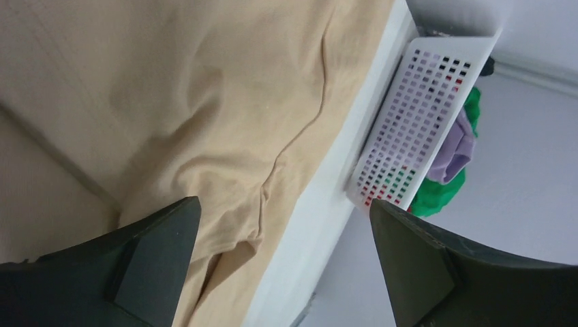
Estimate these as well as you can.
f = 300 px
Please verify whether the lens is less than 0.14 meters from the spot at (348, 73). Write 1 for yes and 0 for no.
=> 0
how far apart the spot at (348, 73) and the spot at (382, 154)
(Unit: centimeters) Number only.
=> 27.3
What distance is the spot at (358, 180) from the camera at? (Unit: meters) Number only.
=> 0.496
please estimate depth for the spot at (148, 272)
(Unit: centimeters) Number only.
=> 9.3
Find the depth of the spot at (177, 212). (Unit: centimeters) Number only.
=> 11.8
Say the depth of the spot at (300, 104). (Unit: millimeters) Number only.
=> 198
